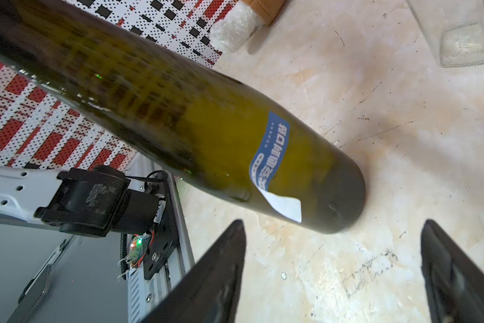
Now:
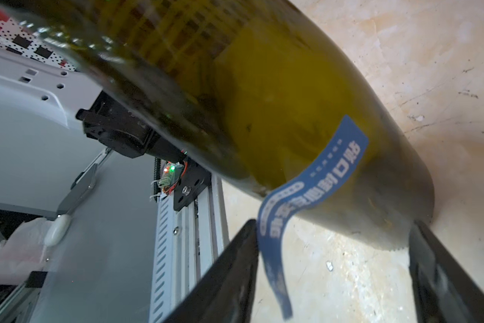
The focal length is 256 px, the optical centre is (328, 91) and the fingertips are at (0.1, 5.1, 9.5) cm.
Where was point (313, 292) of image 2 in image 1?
[273, 302]
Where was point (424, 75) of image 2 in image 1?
[337, 109]
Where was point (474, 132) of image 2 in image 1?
[368, 144]
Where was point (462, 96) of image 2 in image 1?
[360, 120]
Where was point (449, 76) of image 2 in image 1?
[352, 107]
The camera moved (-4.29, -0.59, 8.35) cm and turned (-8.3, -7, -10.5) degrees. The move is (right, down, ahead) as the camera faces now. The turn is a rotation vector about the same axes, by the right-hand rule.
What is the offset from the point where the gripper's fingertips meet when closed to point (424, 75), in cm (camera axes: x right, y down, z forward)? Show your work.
Match in image 1: (337, 109)
Lens distortion: small
Without the rotation = (337, 109) rotated by (8.3, 7, 10.5) degrees = (368, 76)
Parallax in x = 368 - 424 = -56 px
Pixels from centre = 368 - 328 = 40 px
Depth = (focal length × move right - pixels from centre × move ahead) / parallax = (256 × (-4.29) - 40 × 8.35) / (-56) = (-1098.24 - 334) / (-56) = -1432.24 / (-56) = 25.6 cm
Right of the camera = (x - centre x) × depth / focal length = (424 - 328) × 25.6 / 256 = 9.6 cm
Down from the camera = (y - centre y) × depth / focal length = (75 - 91) × 25.6 / 256 = -1.6 cm
From the fingertips = (right, down, depth) - fingertips = (9.6, -1.6, 25.6) - (0.1, 5.1, 9.5) = (9.5, -6.7, 16.1) cm
Would the fingertips close on that exact spot? no
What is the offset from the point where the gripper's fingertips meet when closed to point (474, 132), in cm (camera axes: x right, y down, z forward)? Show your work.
Match in image 1: (368, 144)
Lens distortion: small
Without the rotation = (368, 144) rotated by (8.3, 7, 10.5) degrees = (392, 116)
Parallax in x = 392 - 474 = -82 px
Pixels from centre = 392 - 328 = 64 px
Depth = (focal length × move right - pixels from centre × move ahead) / parallax = (256 × (-4.29) - 64 × 8.35) / (-82) = (-1098.24 - 534.4) / (-82) = -1632.64 / (-82) = 19.9 cm
Right of the camera ≈ 11.3 cm
Down from the camera ≈ 2.9 cm
From the fingertips = (right, down, depth) - fingertips = (11.3, 2.9, 19.9) - (0.1, 5.1, 9.5) = (11.2, -2.2, 10.4) cm
Would the fingertips close on that exact spot? no
